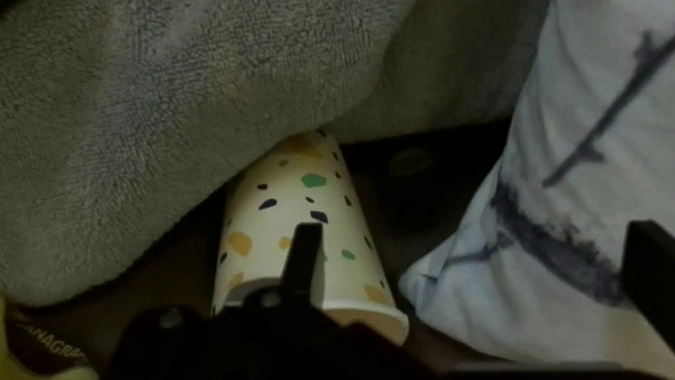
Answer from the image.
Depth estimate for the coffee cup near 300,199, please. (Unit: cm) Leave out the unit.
25.0
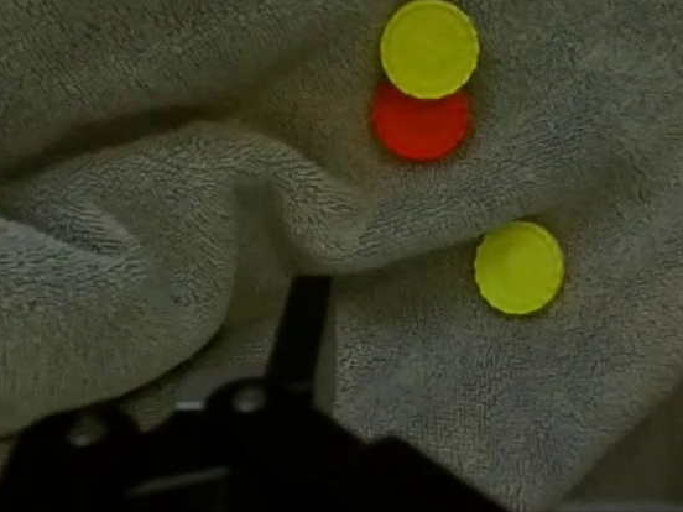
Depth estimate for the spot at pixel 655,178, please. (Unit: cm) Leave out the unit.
28.6
